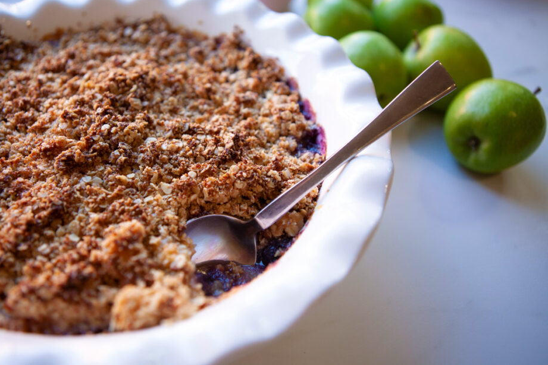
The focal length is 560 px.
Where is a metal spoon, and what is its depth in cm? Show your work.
Pixel: (244, 232)
Opposite edges: (193, 261), (449, 75)
Size in pixels = sqrt((449 - 193)^2 + (261 - 75)^2) = 316 px
Actual size: about 16.3 cm
Distance from the camera = focal length * actual size / size in pixels = 560 * 16.3 / 316 = 28.9 cm
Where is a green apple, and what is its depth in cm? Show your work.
Pixel: (494, 125)
Opposite edges: (447, 141), (542, 109)
Size in pixels = sqrt((542 - 447)^2 + (141 - 109)^2) = 100 px
Actual size: about 6.5 cm
Distance from the camera = focal length * actual size / size in pixels = 560 * 6.5 / 100 = 36.4 cm
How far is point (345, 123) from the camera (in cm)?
30.7
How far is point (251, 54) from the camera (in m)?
0.362
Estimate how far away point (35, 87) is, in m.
0.329
